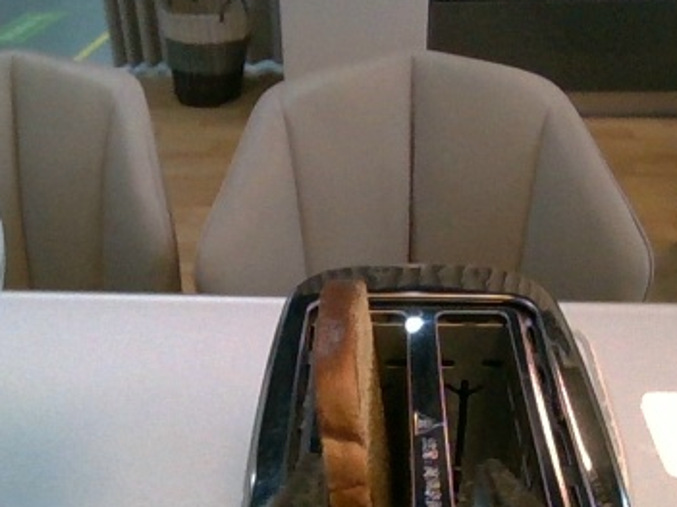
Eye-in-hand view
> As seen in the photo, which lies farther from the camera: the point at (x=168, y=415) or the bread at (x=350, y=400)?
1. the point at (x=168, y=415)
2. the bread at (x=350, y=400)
1
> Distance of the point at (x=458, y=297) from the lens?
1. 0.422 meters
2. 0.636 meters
1
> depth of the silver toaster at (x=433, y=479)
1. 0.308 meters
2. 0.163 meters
1
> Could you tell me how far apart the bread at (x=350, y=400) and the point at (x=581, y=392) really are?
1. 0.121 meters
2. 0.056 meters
1
